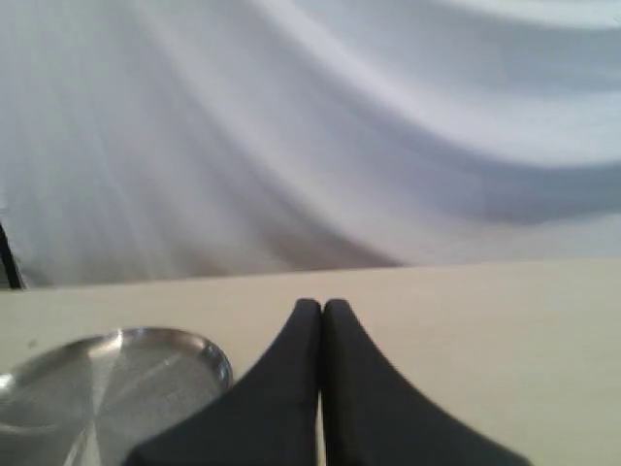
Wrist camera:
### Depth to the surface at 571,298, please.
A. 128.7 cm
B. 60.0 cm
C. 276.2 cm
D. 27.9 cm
B

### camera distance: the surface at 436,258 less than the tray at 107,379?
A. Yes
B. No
B

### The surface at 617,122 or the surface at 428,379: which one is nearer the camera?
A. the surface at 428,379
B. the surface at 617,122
A

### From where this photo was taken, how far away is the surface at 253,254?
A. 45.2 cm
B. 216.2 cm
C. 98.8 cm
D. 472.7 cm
C

